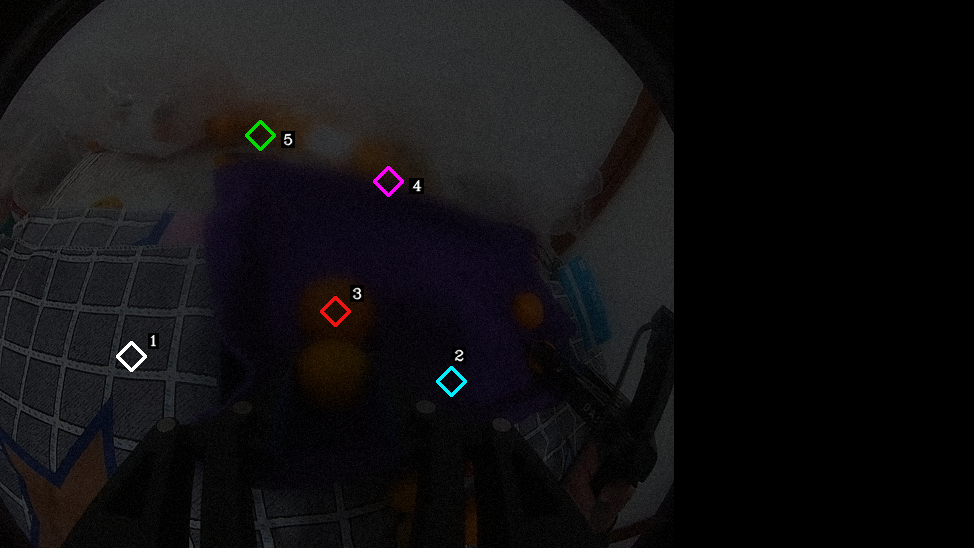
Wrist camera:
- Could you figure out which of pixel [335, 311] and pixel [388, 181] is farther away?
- Pixel [388, 181]
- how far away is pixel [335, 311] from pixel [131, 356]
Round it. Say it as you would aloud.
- Twelve centimetres
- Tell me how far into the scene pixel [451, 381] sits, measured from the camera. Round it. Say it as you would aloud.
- Sixteen centimetres
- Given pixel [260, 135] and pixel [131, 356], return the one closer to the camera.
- Pixel [131, 356]
